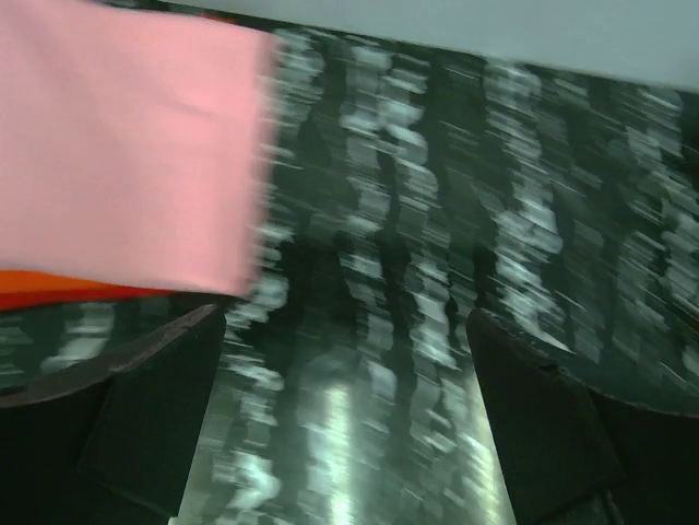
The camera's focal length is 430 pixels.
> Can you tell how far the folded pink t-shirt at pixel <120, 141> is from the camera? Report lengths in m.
0.307
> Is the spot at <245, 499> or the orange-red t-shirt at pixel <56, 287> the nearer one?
orange-red t-shirt at pixel <56, 287>
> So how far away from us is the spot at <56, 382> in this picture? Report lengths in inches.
3.2
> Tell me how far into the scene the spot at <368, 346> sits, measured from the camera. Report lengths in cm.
37.2
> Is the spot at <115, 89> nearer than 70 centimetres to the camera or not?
Yes
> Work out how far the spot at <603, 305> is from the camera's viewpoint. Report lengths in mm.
441
